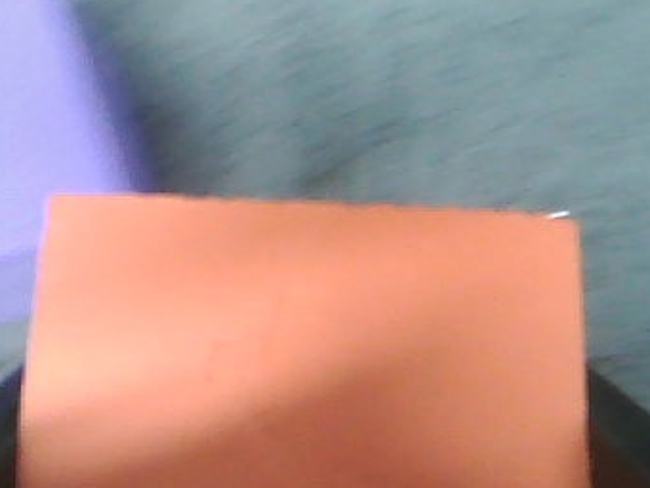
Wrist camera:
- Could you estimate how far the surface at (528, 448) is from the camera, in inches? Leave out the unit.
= 4
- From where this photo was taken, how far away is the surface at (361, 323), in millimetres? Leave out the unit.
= 100
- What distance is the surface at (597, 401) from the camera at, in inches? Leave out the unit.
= 4
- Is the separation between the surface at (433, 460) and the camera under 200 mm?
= Yes
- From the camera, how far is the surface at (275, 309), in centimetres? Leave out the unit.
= 10
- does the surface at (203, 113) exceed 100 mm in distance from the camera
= Yes
